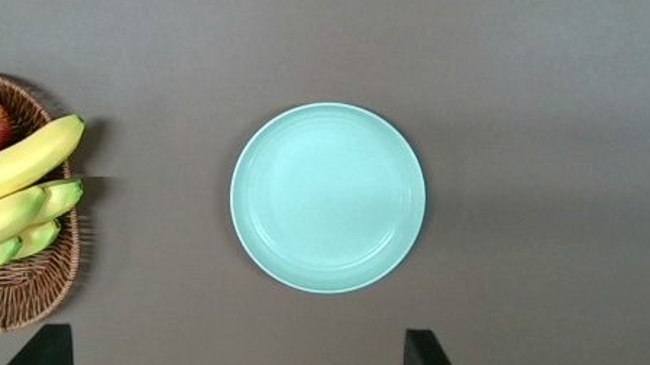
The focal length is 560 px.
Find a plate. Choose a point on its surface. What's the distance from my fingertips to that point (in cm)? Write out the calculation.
Where the fingertips would meet: pixel (240, 360), depth ≈ 16.4 cm
Plate: pixel (326, 199), depth ≈ 59.4 cm
Ahead = object depth - fingertip depth = 59.4 - 16.4 = 43.0 cm
Right of the fingertips ≈ 6.4 cm
Down from the fingertips ≈ -0.9 cm
Total distance = √(ahead² + right² + down²) = √(43.0² + 6.4² + (-0.9)²) = 43.5 cm
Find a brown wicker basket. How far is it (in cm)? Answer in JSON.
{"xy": [7, 297], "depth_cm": 61.5}
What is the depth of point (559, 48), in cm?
56.7
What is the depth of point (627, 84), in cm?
56.8
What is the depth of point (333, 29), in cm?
57.5
